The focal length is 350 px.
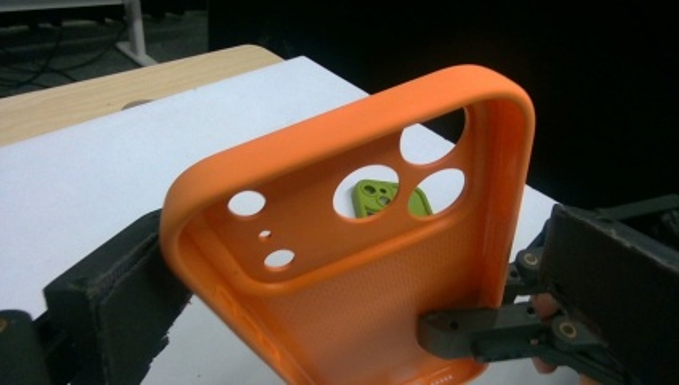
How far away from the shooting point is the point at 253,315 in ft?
0.305

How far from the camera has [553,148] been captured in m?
0.835

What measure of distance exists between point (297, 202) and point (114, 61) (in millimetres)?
1881

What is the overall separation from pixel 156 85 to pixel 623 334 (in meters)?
0.474

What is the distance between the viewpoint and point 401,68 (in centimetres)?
108.7

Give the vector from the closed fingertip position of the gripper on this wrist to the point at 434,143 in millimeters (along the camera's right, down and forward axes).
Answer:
(112, -70, 329)

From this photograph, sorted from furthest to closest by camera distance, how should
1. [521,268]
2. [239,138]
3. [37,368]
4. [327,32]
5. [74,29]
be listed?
[74,29], [327,32], [239,138], [521,268], [37,368]

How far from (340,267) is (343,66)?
1.282 m

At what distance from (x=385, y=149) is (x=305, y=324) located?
61 millimetres

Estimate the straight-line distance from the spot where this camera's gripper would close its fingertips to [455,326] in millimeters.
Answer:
50

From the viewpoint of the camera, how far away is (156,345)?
2.68 inches

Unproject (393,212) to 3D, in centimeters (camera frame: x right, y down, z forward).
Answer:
(1.4, 0.5, 9.0)

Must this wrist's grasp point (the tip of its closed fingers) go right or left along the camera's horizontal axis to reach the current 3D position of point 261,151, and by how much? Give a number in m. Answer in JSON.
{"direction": "left", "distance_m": 0.024}

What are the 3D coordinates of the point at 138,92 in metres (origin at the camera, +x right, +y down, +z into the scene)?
(-0.234, -0.117, 0.402)

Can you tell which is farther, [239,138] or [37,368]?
[239,138]

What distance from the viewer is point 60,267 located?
0.722 feet

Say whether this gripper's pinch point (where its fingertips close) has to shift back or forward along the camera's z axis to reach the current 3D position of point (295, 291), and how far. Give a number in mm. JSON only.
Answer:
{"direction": "back", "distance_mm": 19}

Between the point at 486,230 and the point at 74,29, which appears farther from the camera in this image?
the point at 74,29

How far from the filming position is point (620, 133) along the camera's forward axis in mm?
723

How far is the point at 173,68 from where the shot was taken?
45.4 centimetres

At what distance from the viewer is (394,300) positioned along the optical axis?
0.113 m

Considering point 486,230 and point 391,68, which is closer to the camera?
point 486,230

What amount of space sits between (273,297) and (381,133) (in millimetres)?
55

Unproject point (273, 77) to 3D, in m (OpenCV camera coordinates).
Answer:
(-0.088, -0.151, 0.457)

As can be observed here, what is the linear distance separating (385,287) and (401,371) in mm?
68

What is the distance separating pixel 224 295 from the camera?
0.083 metres

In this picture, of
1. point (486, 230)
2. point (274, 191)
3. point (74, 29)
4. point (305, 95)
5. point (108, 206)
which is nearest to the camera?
point (274, 191)
